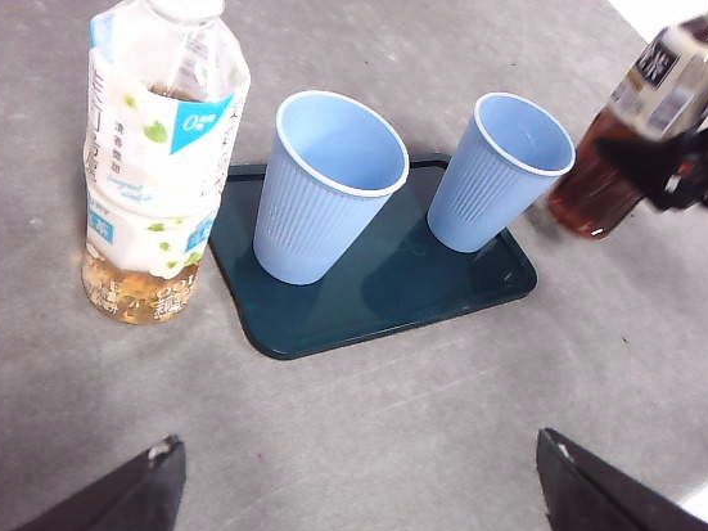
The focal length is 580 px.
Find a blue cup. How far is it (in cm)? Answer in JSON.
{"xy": [495, 180], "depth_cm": 41.7}
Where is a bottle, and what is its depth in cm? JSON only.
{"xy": [168, 77], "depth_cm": 23.5}
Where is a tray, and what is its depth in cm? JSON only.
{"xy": [397, 282], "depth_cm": 44.4}
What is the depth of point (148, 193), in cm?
25.8
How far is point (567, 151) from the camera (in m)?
0.435
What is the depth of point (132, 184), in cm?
25.4
